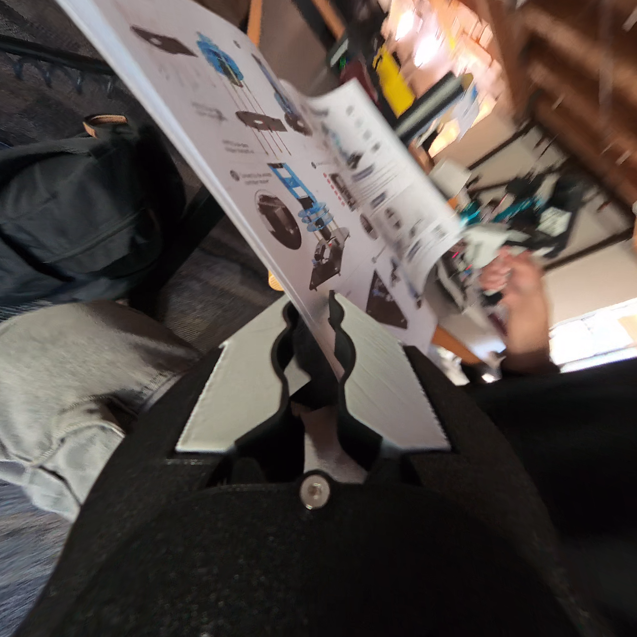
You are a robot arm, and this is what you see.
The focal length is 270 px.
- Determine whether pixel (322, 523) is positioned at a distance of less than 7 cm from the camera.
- yes
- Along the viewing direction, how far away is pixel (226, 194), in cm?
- 12.3 cm, roughly.
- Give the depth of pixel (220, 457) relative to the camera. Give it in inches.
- About 2.4 in from the camera.
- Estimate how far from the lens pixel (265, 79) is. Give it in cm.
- The depth is 22.0 cm.
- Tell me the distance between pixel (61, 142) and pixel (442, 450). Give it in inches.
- It comes to 23.3 in.
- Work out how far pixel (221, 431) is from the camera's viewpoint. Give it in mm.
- It's about 66 mm away.
